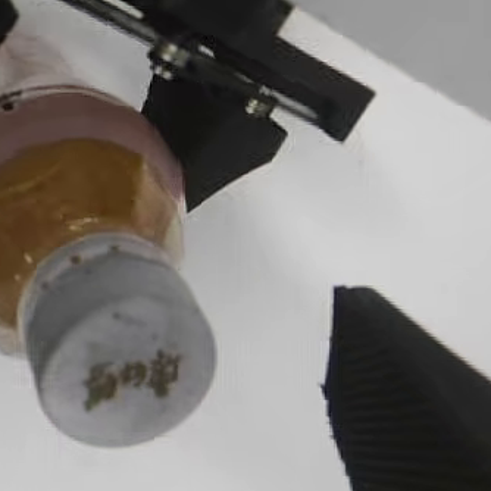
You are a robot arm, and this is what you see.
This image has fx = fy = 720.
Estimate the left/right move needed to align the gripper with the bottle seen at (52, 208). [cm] left by 1.8 centimetres
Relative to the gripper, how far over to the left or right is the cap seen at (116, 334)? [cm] left by 0.5 centimetres
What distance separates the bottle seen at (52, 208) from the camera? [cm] approximately 13.1 centimetres
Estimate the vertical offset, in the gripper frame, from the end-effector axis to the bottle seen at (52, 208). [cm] up by 1.7 centimetres
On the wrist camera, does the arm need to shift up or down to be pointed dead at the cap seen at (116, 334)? up
